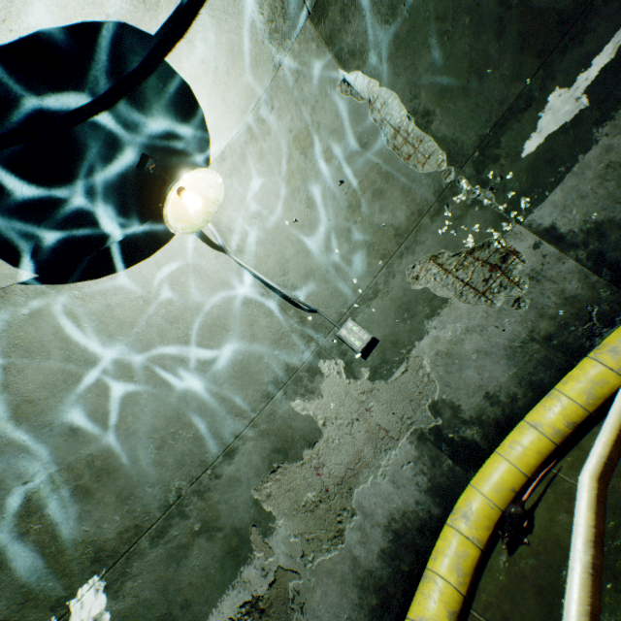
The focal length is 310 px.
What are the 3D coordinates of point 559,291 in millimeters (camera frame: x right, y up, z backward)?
(2924, 222, -3648)

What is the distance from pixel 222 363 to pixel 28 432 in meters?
1.72

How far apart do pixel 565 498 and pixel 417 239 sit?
3173mm

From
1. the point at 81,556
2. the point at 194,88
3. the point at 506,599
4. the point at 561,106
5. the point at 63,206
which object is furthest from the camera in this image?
the point at 561,106

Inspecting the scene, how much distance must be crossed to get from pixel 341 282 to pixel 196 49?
2.73 meters

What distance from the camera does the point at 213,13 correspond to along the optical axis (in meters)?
1.87

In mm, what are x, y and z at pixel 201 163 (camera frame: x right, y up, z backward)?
(-894, 1204, -2543)

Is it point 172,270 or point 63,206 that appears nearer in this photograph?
point 63,206

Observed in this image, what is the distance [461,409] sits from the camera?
12.7ft

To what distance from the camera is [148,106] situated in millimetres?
1923

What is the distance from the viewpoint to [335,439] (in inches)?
151

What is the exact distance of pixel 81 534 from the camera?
254cm

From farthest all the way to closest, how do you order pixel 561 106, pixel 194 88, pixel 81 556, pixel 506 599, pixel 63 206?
1. pixel 561 106
2. pixel 506 599
3. pixel 81 556
4. pixel 194 88
5. pixel 63 206

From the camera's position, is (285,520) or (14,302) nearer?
(14,302)

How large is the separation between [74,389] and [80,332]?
19.7 inches

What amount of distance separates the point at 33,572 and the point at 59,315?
189cm

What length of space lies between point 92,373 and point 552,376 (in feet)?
16.1

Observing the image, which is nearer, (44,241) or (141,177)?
(44,241)

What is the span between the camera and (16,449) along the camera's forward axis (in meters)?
2.34

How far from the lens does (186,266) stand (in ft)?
10.2

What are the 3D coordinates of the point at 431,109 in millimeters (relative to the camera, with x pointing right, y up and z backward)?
(1367, 2278, -3514)

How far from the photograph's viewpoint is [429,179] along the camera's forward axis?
3.80m

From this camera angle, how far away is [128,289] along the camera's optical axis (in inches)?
109
